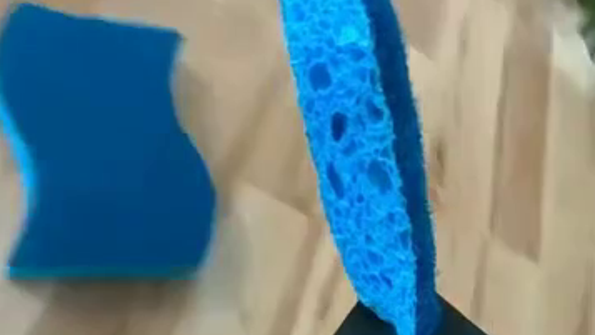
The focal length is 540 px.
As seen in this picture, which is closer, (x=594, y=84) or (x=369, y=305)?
(x=369, y=305)

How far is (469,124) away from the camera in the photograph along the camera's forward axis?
33.1 cm

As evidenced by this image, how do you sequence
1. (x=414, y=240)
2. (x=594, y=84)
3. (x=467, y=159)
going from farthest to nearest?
(x=594, y=84), (x=467, y=159), (x=414, y=240)

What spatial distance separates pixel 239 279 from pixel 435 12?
0.782 feet

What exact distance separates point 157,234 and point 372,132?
0.140 metres

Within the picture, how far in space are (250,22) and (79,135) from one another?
118 mm

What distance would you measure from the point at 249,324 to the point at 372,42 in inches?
6.29

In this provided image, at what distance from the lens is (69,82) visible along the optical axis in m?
0.216

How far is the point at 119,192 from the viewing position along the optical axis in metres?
0.205

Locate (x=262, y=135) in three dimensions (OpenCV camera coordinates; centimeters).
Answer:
(-1.6, -1.4, 26.2)

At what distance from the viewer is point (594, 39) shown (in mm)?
408

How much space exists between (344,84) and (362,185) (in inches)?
0.63

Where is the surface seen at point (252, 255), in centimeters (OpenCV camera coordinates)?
(-1.9, 3.8, 23.1)

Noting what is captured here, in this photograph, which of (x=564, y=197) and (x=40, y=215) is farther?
(x=564, y=197)

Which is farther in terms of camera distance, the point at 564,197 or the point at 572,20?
the point at 572,20

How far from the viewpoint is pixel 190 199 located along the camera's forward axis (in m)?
0.216

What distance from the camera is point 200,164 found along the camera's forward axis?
0.224 m

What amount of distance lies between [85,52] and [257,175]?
83 millimetres

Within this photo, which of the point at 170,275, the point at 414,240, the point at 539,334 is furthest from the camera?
the point at 539,334

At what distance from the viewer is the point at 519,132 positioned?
1.144ft

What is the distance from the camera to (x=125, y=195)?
20.5 cm

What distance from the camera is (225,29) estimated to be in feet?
0.925

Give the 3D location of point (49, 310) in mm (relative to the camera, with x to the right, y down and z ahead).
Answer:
(-84, 49, 190)
